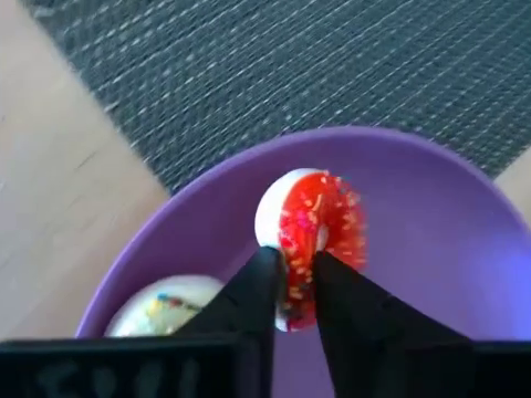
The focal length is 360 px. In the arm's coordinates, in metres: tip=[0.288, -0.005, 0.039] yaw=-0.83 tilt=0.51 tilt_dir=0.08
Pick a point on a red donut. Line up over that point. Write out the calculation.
Red donut: pixel (313, 234)
Spot straight below the gripper: (254, 252)
Offset right in the image ≈ 0.002 m
Offset up in the image ≈ 0.009 m
Image right, in the arm's axes = (cos(yaw), sin(yaw)) = (cos(-0.83), sin(-0.83)) = (0.675, -0.738)
Image up, in the arm's axes = (-sin(yaw), cos(yaw)) = (0.738, 0.675)
Move = offset right × image right + offset up × image up = 0.002 × (0.675, -0.738) + 0.009 × (0.738, 0.675) = (0.008, 0.005) m
New position = tip + move = (0.288, -0.005) + (0.008, 0.005) = (0.296, 0.000) m
Distance to move = √(0.008² + 0.005²) = 0.009 m
Lined up before the move (within 0.02 m)? 0.009 < 0.02, so yes
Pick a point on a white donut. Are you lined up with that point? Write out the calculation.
White donut: pixel (166, 310)
Spot straight below the gripper: (254, 252)
Offset right in the image ≈ -0.038 m
Offset up in the image ≈ -0.014 m
Image right, in the arm's axes = (cos(yaw), sin(yaw)) = (cos(-0.83), sin(-0.83)) = (0.675, -0.738)
Image up, in the arm's axes = (-sin(yaw), cos(yaw)) = (0.738, 0.675)
Move = offset right × image right + offset up × image up = -0.038 × (0.675, -0.738) + (-0.014) × (0.738, 0.675) = (-0.036, 0.019) m
New position = tip + move = (0.288, -0.005) + (-0.036, 0.019) = (0.252, 0.014) m
Distance to move = √((-0.036)² + 0.019²) = 0.041 m
Lined up (within 0.02 m)? 0.041 ≥ 0.02, so no
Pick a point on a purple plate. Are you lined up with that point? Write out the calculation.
Purple plate: pixel (462, 239)
Spot straight below the gripper: (254, 252)
Offset right in the image ≈ 0.097 m
Offset up in the image ≈ 0.004 m
Image right, in the arm's axes = (cos(yaw), sin(yaw)) = (cos(-0.83), sin(-0.83)) = (0.675, -0.738)
Image up, in the arm's axes = (-sin(yaw), cos(yaw)) = (0.738, 0.675)
Move = offset right × image right + offset up × image up = 0.097 × (0.675, -0.738) + 0.004 × (0.738, 0.675) = (0.068, -0.069) m
New position = tip + move = (0.288, -0.005) + (0.068, -0.069) = (0.356, -0.074) m
Distance to move = √(0.068² + (-0.069)²) = 0.097 m
Lined up (within 0.02 m)? 0.097 ≥ 0.02, so no
